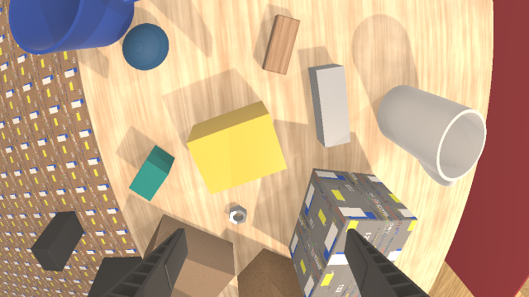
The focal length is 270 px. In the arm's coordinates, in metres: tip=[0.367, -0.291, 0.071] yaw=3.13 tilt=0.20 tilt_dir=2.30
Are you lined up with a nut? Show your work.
Nut: pixel (237, 219)
Going straight down, the gripper lands at: (251, 170)
Error right in the picture ≈ -0.015 m
Error up in the picture ≈ -0.088 m
Picture right, in the arm's axes = (cos(yaw), sin(yaw)) = (cos(3.13), sin(3.13)) = (-1.000, 0.012)
Picture up, in the arm's axes = (-sin(yaw), cos(yaw)) = (-0.012, -1.000)
Move = error right × picture right + error up × picture up = -0.015 × (-1.000, 0.012) + (-0.088) × (-0.012, -1.000) = (0.016, 0.088) m
Goal = tip + move = (0.367, -0.291) + (0.016, 0.088) = (0.383, -0.203) m
Length of the move = √(0.016² + 0.088²) = 0.089 m
Lined up (within 0.02 m)? 0.089 ≥ 0.02, so no
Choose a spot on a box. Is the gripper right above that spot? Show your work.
Box: pixel (330, 223)
Going straight down, the gripper lands at: (251, 170)
Error right in the picture ≈ 0.071 m
Error up in the picture ≈ -0.048 m
Picture right, in the arm's axes = (cos(yaw), sin(yaw)) = (cos(3.13), sin(3.13)) = (-1.000, 0.012)
Picture up, in the arm's axes = (-sin(yaw), cos(yaw)) = (-0.012, -1.000)
Move = error right × picture right + error up × picture up = 0.071 × (-1.000, 0.012) + (-0.048) × (-0.012, -1.000) = (-0.070, 0.049) m
Goal = tip + move = (0.367, -0.291) + (-0.070, 0.049) = (0.297, -0.242) m
Length of the move = √((-0.070)² + 0.049²) = 0.085 m
Lined up (within 0.02 m)? 0.085 ≥ 0.02, so no
